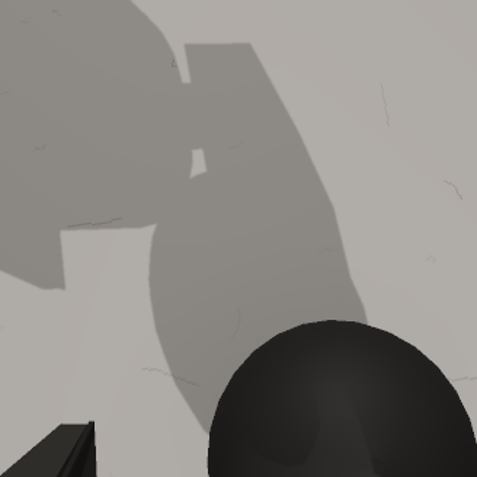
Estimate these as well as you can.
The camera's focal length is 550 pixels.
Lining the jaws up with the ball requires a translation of 0.7 centimetres right and 0.8 centimetres up.
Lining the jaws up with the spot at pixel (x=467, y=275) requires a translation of 5.8 centimetres right and 1.3 centimetres up.
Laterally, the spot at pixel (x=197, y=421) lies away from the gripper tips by 2.5 centimetres left.
